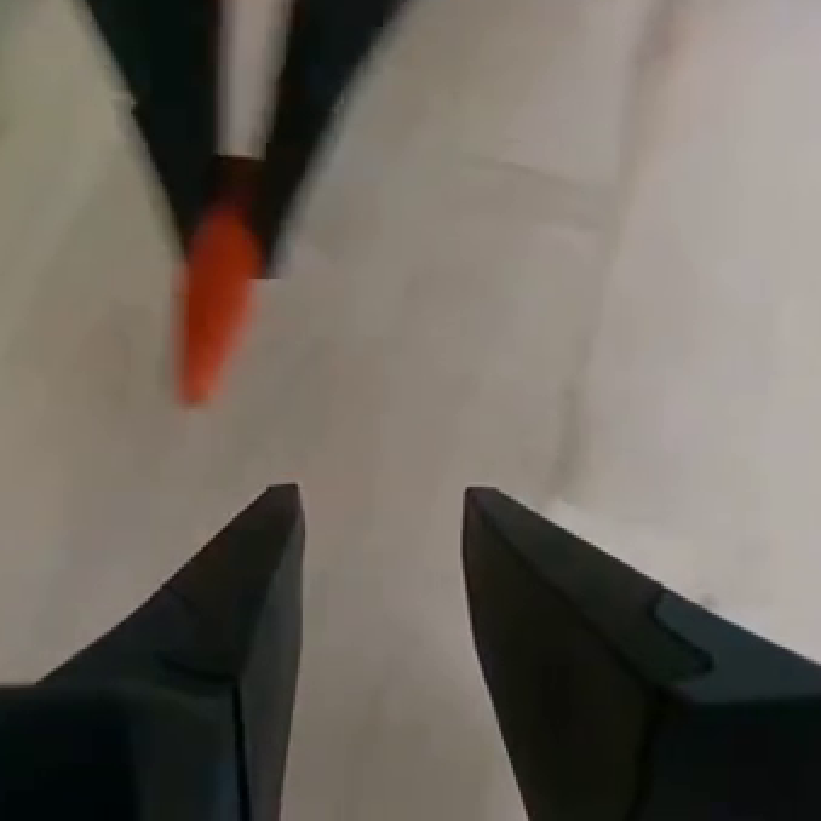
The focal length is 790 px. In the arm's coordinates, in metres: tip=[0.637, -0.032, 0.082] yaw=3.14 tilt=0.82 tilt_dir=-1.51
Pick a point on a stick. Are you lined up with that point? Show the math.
Stick: pixel (216, 301)
Going straight down, the gripper lands at: (379, 617)
Gap right in the image ≈ -0.025 m
Gap up in the image ≈ 0.036 m
Image right, in the arm's axes = (cos(yaw), sin(yaw)) = (cos(3.14), sin(3.14)) = (-1.000, 0.002)
Image up, in the arm's axes = (-sin(yaw), cos(yaw)) = (-0.002, -1.000)
Move = gap right × image right + gap up × image up = -0.025 × (-1.000, 0.002) + 0.036 × (-0.002, -1.000) = (0.025, -0.036) m
Target = tip + move = (0.637, -0.032) + (0.025, -0.036) = (0.662, -0.068) m
Distance to move = √(0.025² + (-0.036)²) = 0.044 m
Lined up (within 0.02 m)? 0.044 ≥ 0.02, so no
